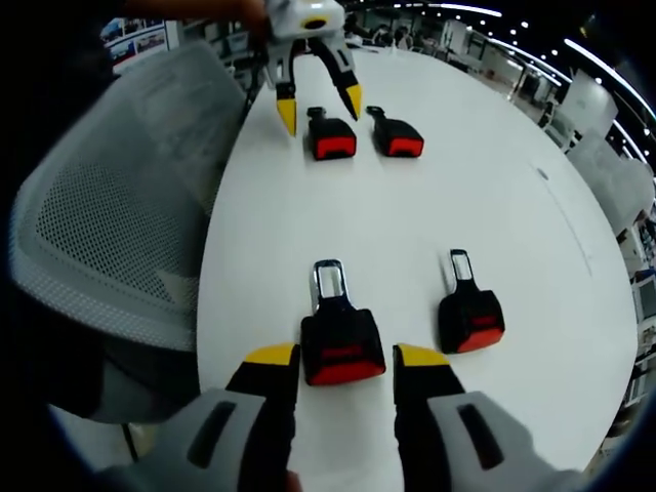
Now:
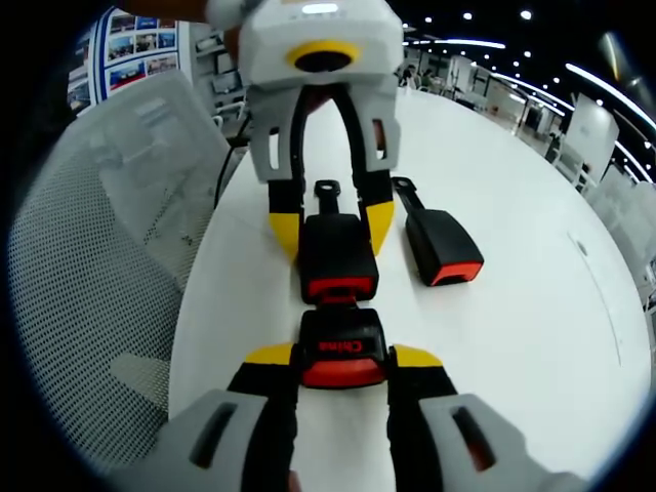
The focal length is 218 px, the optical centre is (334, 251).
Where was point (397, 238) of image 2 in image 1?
[368, 136]
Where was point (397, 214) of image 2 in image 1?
[368, 122]
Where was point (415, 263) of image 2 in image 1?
[380, 148]
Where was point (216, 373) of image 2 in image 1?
[250, 203]
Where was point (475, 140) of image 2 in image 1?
[449, 90]
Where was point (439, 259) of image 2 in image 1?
[391, 135]
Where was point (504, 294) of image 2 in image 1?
[450, 171]
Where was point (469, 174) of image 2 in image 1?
[434, 109]
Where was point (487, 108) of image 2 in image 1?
[482, 71]
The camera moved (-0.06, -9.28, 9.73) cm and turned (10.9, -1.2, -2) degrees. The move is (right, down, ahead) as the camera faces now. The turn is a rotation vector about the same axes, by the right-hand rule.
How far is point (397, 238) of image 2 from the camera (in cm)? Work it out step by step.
Match in image 1: (368, 136)
Lens distortion: too large to triangulate
Depth ≈ 19.5 cm
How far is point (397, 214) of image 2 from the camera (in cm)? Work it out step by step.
Match in image 1: (368, 122)
Lens distortion: too large to triangulate
Depth ≈ 21.6 cm
